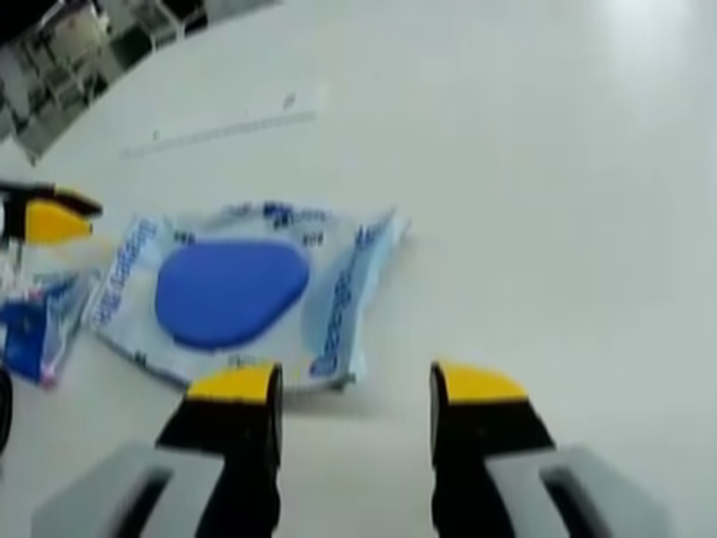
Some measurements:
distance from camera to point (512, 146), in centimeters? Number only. 22.9
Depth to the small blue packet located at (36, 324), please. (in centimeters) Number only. 20.7
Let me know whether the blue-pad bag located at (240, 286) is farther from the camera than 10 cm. Yes.
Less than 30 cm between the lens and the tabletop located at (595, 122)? Yes.
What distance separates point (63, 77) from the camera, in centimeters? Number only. 295.4
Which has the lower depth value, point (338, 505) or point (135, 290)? point (338, 505)
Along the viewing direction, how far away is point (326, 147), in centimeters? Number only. 28.4
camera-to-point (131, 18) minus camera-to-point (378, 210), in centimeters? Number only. 206.2
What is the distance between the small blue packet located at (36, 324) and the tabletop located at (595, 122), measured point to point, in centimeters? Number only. 44.7
